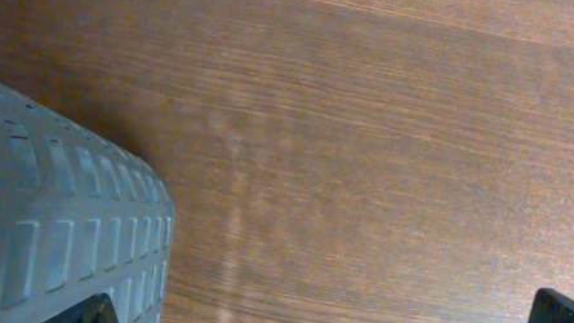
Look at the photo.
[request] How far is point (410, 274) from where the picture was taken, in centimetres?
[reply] ~33.3 centimetres
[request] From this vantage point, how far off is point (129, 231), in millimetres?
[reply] ~243 millimetres
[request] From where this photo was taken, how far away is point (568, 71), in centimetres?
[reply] ~33.6 centimetres
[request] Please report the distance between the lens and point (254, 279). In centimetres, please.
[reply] ~34.8 centimetres
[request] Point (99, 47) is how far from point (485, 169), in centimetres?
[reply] ~35.0 centimetres
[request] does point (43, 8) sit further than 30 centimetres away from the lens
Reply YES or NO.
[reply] YES
